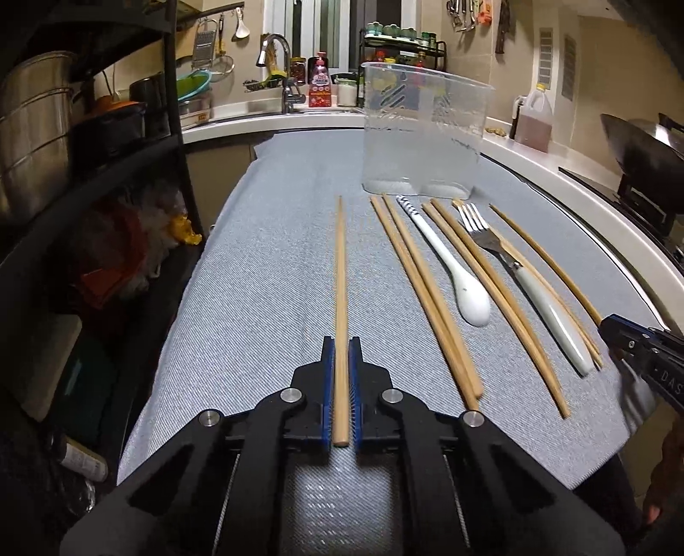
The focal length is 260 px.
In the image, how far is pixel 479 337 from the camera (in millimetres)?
139

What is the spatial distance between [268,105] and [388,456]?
1365mm

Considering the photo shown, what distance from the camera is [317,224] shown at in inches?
9.19

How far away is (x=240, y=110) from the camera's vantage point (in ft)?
3.383

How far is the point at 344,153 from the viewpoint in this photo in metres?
0.444

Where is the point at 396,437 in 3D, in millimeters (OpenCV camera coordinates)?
(16, 47, 67)

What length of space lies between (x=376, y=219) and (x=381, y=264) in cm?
7.1

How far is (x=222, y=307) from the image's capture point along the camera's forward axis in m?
0.152

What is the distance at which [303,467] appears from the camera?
0.084 m

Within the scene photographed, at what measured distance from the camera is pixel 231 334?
137mm

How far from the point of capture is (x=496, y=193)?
332mm

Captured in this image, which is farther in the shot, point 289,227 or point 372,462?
point 289,227

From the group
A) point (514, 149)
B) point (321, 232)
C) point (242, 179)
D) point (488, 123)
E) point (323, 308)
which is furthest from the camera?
point (488, 123)

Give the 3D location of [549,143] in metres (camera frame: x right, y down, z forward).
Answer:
(0.747, -0.484, 0.633)

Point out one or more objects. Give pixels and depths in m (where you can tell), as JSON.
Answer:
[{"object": "grey mat", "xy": [265, 274], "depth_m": 0.178}, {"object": "clear container", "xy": [423, 128]}]

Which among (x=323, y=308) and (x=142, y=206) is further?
(x=142, y=206)

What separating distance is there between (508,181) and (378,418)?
1.574ft

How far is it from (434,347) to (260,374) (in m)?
0.092
